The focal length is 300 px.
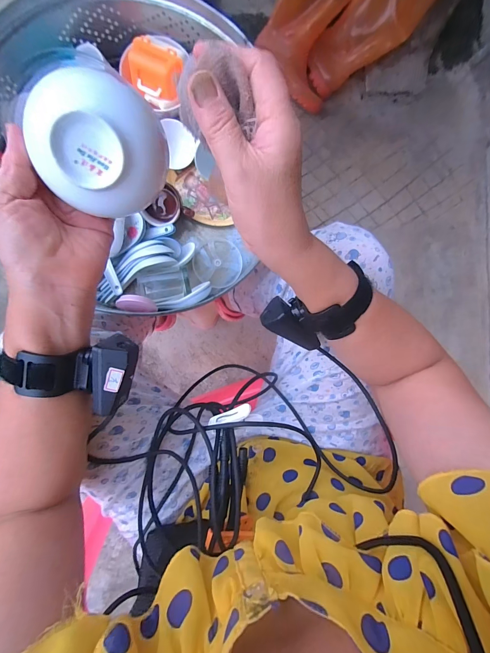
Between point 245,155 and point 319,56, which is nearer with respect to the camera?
point 245,155

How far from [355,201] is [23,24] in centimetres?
87.1

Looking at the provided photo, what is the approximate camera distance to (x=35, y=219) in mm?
219

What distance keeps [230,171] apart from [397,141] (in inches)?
42.25

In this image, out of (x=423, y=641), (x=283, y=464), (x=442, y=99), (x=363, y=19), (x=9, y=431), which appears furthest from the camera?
(x=442, y=99)

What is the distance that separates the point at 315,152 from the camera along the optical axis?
36.48 inches

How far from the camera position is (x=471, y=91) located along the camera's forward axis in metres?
0.990

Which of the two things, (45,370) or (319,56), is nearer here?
(45,370)

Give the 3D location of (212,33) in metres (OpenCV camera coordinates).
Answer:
(-0.042, -0.379, 0.382)

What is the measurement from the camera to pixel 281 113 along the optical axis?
0.609 feet

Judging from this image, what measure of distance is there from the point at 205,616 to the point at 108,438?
19.1 cm

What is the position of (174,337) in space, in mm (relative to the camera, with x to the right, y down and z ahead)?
(-216, 35, 908)

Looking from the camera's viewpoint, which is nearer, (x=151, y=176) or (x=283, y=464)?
(x=151, y=176)

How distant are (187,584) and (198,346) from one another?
0.715 m

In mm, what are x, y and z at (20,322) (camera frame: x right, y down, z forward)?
(-171, -3, 226)

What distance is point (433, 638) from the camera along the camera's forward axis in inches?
6.32

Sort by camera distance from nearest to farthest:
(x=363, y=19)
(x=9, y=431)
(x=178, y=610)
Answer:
(x=178, y=610)
(x=9, y=431)
(x=363, y=19)

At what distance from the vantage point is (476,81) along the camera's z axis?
987mm

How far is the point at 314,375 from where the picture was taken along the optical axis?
380mm

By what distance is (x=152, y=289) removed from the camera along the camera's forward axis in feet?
1.560

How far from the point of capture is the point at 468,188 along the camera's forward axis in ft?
3.285

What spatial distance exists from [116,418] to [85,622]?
176mm

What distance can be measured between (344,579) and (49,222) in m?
0.344
